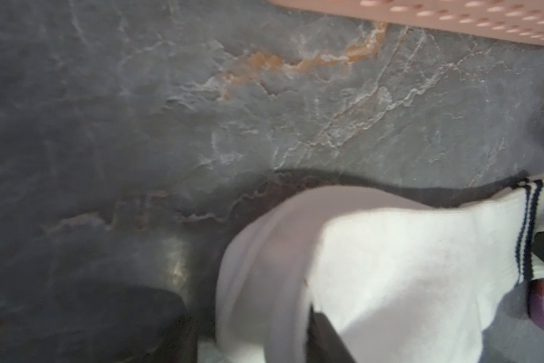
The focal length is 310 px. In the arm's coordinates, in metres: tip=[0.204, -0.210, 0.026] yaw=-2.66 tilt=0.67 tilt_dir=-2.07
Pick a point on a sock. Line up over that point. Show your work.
Sock: pixel (407, 271)
Where the gripper would land: (243, 331)
Gap right in the image ≈ 0.075 m
Gap up in the image ≈ 0.001 m
Image right, in the arm's axes = (cos(yaw), sin(yaw)) = (cos(-2.66), sin(-2.66)) = (-0.886, -0.463)
Image up, in the arm's axes = (-sin(yaw), cos(yaw)) = (0.463, -0.886)
Move = gap right · image right + gap up · image up = 0.075 · (-0.886, -0.463) + 0.001 · (0.463, -0.886) = (-0.066, -0.036) m
Goal = tip + move = (0.204, -0.210) + (-0.066, -0.036) = (0.138, -0.246) m
Length of the move = √((-0.066)² + (-0.036)²) = 0.075 m
Lined up before the move (within 0.02 m)? 0.075 ≥ 0.02, so no
